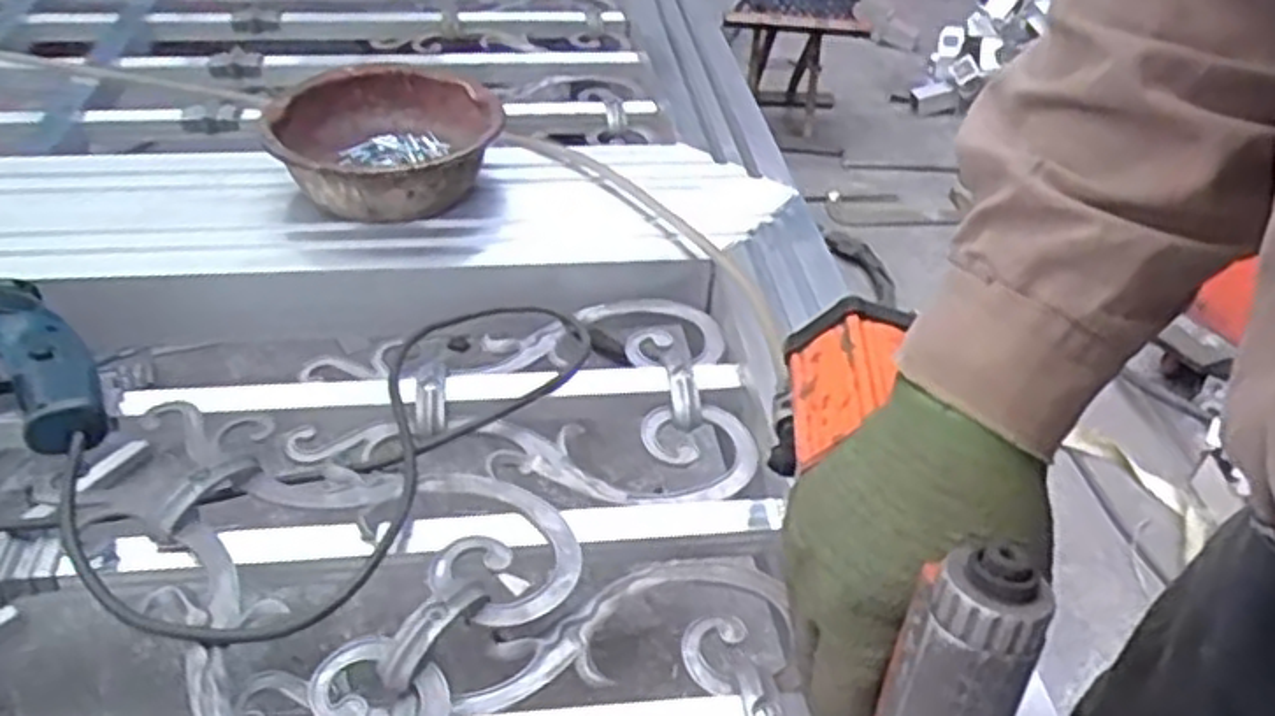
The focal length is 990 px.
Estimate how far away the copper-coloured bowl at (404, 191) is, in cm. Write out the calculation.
Edge pixels: (259, 126), (504, 126)
Real span: about 21.0 cm
Span in pixels = 504 - 259 = 245 px
Distance from the camera = focal length * real span / span in pixels = 990 * 21.0 / 245 = 84.9 cm
